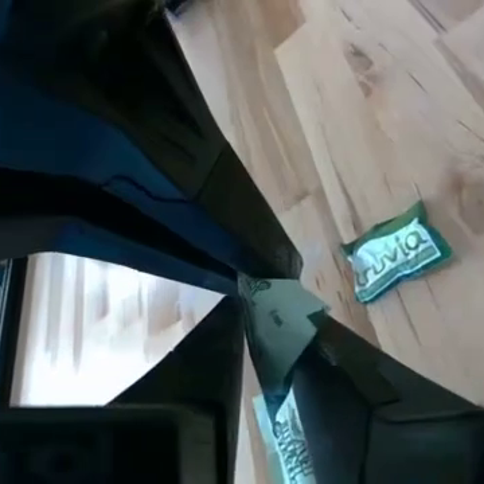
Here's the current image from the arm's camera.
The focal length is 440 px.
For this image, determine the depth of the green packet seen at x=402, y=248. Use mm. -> Around 204 mm.
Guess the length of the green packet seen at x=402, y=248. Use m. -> About 0.043 m.
